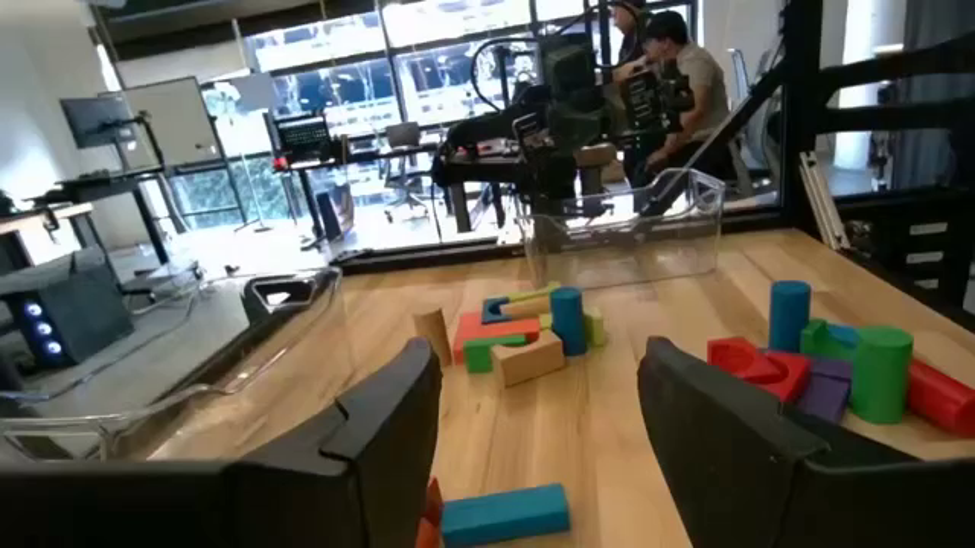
**If this image were projected onto a thin translucent screen, which side of the blue block at (495, 518) would the green cylinder at (885, 349) seem to be on, left or right, to someone standing behind the screen?
(A) right (B) left**
B

**If a robot asked for the rightmost of the green cylinder at (885, 349) and the blue block at (495, 518) picked the green cylinder at (885, 349), did it make a mistake?
(A) no (B) yes**
A

